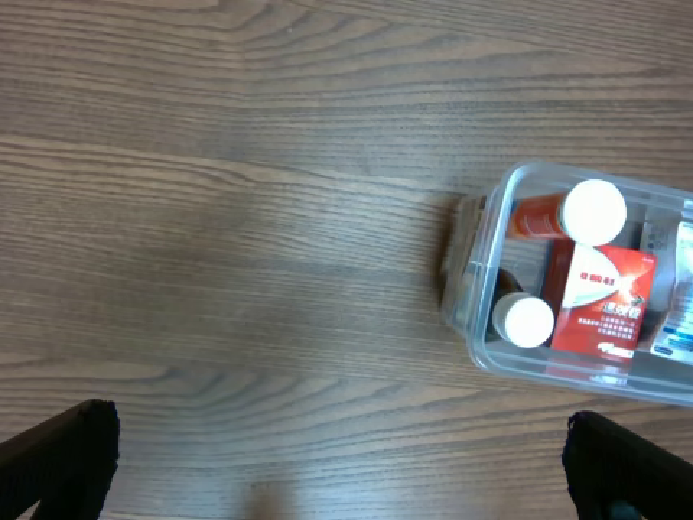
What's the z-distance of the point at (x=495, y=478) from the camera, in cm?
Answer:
39.9
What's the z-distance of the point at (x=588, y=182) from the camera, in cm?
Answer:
24.2
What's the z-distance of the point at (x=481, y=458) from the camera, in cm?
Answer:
39.6
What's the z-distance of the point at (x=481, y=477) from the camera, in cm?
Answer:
39.7
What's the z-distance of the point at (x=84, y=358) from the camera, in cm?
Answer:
35.1
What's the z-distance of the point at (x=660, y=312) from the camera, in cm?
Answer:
37.8
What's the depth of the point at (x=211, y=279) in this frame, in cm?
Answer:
35.9
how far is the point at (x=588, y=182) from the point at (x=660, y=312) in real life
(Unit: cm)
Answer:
20.4
